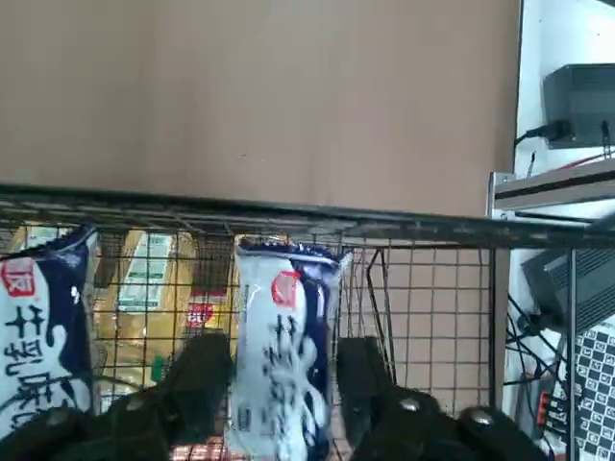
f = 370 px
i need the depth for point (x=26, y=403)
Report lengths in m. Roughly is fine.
0.14 meters

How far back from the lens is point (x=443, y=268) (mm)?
571 millimeters

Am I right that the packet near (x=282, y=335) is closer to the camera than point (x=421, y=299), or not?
yes

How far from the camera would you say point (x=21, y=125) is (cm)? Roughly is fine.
48 centimeters

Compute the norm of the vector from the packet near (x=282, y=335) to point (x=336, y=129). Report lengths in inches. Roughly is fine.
19 inches

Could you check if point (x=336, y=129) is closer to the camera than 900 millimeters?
yes

